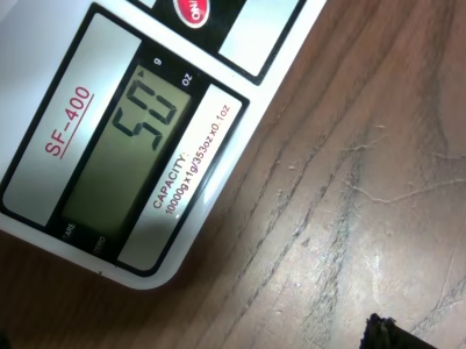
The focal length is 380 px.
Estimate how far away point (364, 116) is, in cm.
14.5
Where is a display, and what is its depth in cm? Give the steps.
Position in the image: (150, 108)
Endpoints: (88, 227), (164, 81)
Apparent size = √((164 - 88)² + (227 - 81)²) = 165 px
Physical size ≈ 5.3 cm
Depth = focal length · physical size / apparent size = 380 · 5.3 / 165 = 12.2 cm
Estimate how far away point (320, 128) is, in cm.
14.4
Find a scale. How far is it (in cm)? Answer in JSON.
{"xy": [74, 133], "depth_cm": 11.7}
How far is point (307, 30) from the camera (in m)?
0.12
